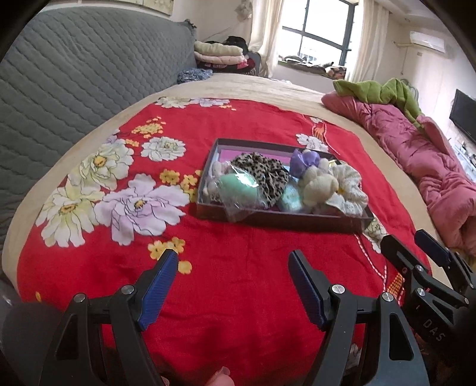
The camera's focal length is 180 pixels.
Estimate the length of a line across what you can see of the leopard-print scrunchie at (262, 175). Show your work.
Actual size ≈ 9.1 cm
Edges: (248, 153), (281, 196)
Size in pixels = sqrt((281 - 248)^2 + (196 - 153)^2) = 54 px
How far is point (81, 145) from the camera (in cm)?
38.4
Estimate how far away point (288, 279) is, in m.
0.22
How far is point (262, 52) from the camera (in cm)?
189.5
